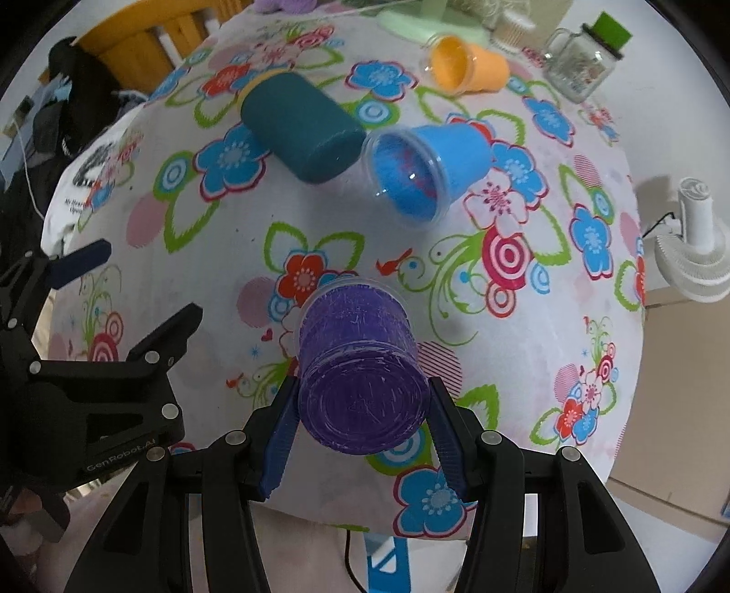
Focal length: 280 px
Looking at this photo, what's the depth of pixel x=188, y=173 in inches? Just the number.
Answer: 8.2
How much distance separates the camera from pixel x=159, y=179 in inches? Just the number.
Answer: 8.1
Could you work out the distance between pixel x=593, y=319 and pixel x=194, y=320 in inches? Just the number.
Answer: 13.1
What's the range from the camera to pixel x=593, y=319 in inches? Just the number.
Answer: 8.3
